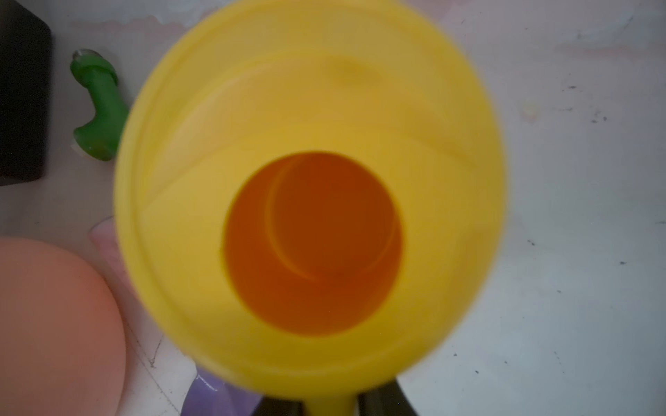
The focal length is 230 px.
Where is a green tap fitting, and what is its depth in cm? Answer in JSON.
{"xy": [95, 136], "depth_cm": 17.7}
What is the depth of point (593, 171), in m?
0.162
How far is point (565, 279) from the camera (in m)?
0.155
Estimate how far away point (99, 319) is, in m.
0.152
